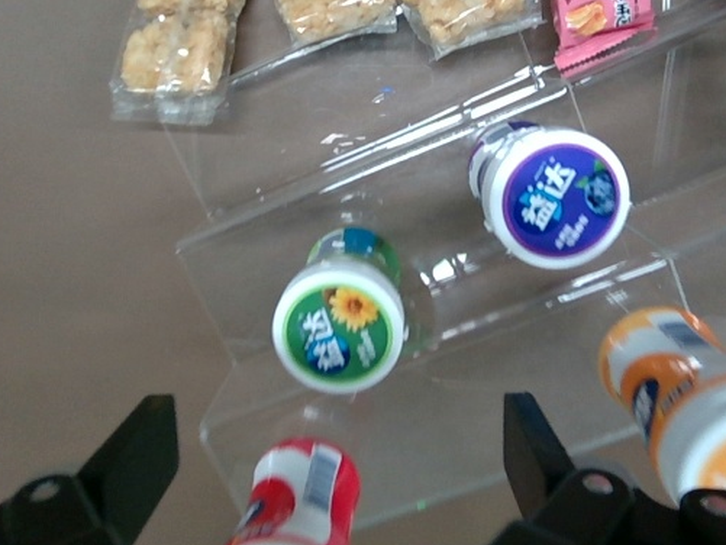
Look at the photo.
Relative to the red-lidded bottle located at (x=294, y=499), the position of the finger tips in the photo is higher.
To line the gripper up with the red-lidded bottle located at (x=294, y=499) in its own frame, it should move 0.03 meters left and 0.07 meters down.
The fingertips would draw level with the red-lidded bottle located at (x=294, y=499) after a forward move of 0.06 meters.
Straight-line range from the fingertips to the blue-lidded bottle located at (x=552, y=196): 0.11 meters.
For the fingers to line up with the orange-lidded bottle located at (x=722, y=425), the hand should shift 0.11 meters right.
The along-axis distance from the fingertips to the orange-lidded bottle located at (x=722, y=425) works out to 0.01 meters.
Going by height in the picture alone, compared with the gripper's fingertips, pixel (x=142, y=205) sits higher.
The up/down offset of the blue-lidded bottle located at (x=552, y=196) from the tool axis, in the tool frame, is 0.05 meters up.
